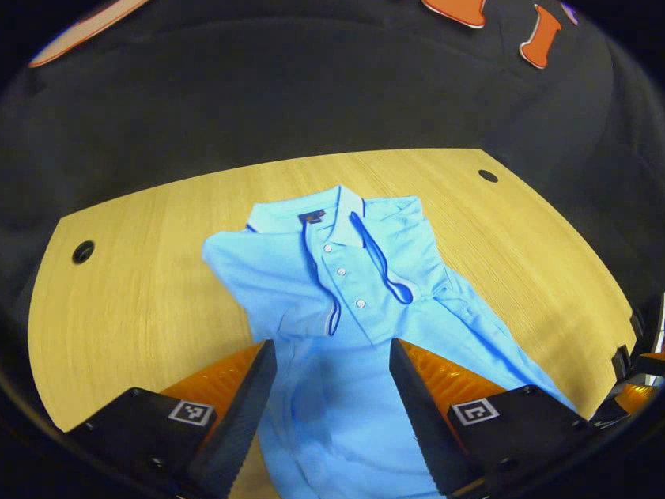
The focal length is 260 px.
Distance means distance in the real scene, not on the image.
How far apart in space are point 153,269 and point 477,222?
1.668ft

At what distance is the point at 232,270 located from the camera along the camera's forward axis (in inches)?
10.79

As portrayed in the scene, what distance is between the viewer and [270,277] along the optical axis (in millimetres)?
277

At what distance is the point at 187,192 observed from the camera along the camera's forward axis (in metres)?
0.386

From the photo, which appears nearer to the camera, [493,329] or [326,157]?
[493,329]

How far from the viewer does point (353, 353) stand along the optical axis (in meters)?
0.228

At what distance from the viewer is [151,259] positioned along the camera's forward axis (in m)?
0.288

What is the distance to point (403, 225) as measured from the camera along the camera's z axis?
34.4cm

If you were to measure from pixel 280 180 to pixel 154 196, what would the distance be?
24.4cm

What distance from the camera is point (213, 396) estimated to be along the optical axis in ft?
0.263

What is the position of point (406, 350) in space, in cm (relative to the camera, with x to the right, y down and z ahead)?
(4.3, 6.7, 13.2)

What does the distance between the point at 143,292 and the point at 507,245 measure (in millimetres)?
546

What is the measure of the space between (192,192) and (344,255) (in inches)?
11.69

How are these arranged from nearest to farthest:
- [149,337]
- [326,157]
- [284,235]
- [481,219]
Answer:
[149,337] → [284,235] → [481,219] → [326,157]

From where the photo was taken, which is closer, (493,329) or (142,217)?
(493,329)

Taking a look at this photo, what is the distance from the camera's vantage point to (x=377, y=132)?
44.9cm

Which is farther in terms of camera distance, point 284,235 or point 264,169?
point 264,169

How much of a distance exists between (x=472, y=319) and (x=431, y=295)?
6.1cm

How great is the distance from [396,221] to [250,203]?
225 mm

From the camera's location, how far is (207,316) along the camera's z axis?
9.68 inches

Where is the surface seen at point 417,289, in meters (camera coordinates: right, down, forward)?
(0.096, 0.053, 0.274)

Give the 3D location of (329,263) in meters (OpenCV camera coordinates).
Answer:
(-0.004, 0.019, 0.299)

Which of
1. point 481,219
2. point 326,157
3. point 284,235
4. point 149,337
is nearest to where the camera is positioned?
point 149,337
